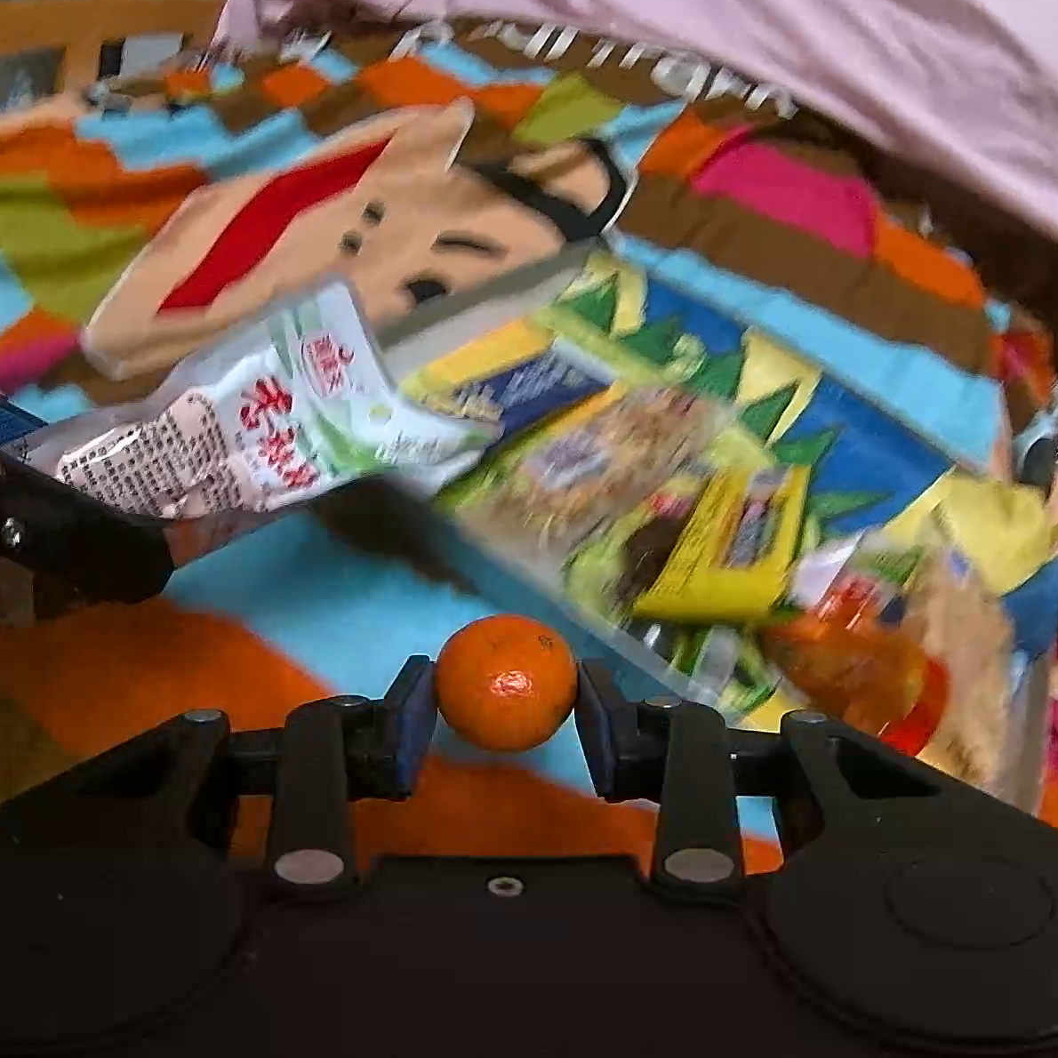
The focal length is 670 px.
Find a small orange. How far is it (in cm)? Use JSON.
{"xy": [505, 678], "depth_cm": 12.8}
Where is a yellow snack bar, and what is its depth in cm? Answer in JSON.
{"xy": [727, 570], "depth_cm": 23.0}
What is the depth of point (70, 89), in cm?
46.0
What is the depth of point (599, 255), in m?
0.417
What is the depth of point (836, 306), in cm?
41.0
